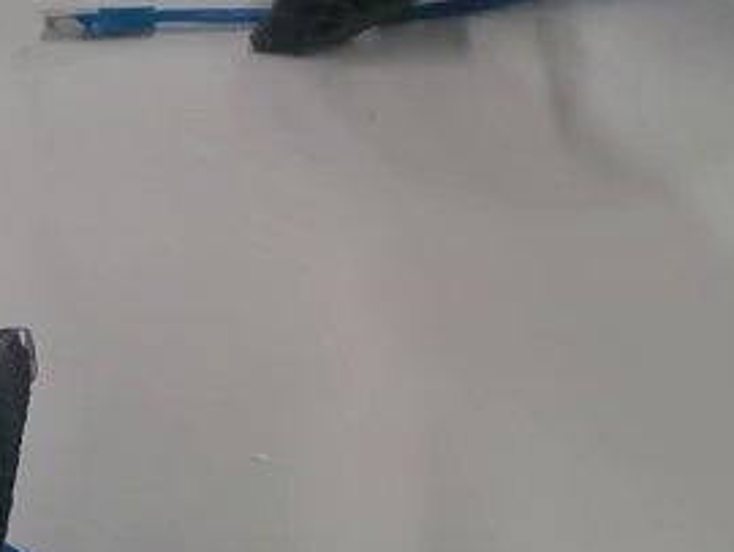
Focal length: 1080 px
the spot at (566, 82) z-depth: 36.0 cm
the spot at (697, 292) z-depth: 29.1 cm
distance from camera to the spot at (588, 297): 28.9 cm
